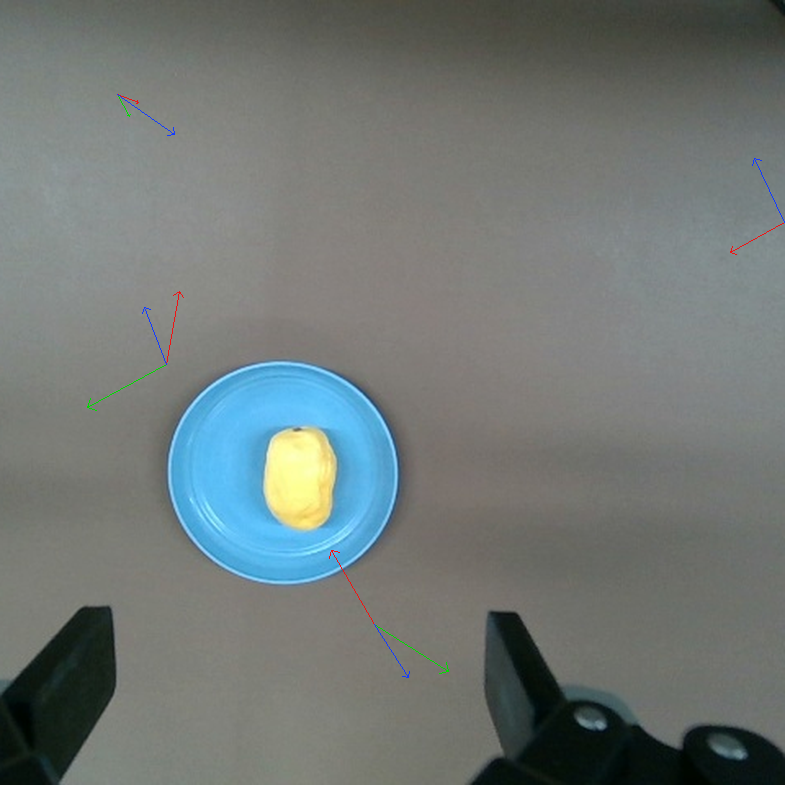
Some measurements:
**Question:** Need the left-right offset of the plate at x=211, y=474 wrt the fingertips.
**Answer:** 106 millimetres left

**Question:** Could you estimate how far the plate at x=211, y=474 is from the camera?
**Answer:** About 562 millimetres

